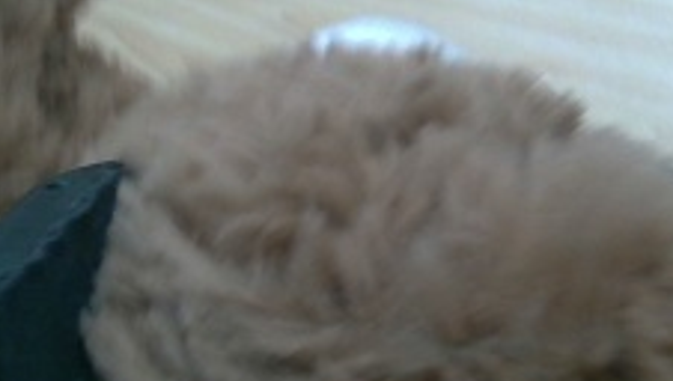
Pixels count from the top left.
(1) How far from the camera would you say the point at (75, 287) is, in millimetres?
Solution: 77 mm
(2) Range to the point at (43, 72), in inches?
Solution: 4.7 in
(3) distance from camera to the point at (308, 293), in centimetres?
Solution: 7.4 cm
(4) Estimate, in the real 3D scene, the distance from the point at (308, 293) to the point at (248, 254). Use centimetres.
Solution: 0.9 cm
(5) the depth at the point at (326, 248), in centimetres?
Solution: 7.5 cm
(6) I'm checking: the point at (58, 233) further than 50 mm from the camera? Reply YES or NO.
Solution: YES
